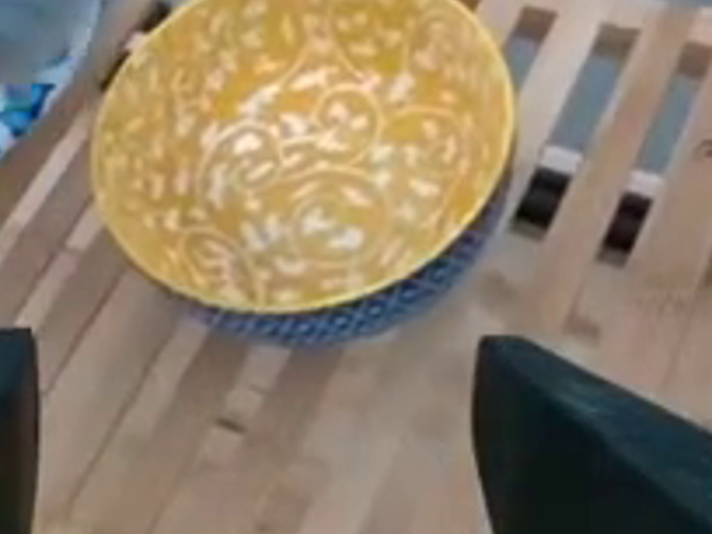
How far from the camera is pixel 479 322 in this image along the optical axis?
0.340 metres

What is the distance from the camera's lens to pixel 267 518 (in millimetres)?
315

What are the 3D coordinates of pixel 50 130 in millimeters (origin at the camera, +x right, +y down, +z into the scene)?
(-112, -50, 404)

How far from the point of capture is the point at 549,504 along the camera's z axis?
0.308 feet

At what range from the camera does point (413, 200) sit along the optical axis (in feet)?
1.070

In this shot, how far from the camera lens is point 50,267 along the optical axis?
1.209 ft

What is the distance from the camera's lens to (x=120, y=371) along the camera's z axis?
345mm

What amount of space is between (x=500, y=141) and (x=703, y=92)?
0.103 m

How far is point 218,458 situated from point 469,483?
70 mm

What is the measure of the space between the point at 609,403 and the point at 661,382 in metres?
0.239

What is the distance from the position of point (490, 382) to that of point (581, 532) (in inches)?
0.77

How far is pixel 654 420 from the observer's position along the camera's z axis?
0.295ft

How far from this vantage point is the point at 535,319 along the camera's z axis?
33.5 cm

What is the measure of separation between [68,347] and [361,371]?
0.093 metres

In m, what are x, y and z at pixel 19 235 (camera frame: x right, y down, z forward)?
(-0.116, -0.011, 0.377)

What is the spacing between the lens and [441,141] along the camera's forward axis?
1.094 feet

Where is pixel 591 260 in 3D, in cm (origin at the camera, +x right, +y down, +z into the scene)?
(6.5, -0.3, 34.2)
